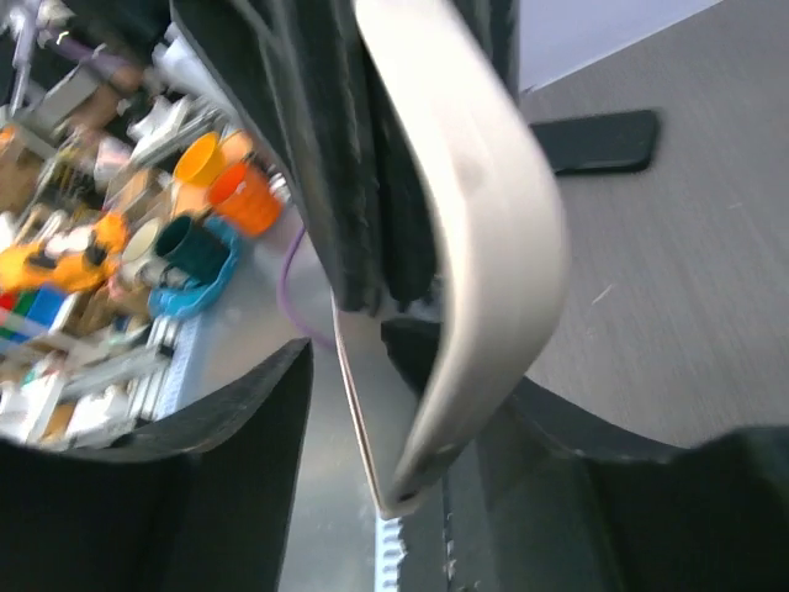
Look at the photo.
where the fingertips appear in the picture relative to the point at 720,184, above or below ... below
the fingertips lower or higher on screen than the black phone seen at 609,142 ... lower
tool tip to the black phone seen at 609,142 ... 16.9 inches
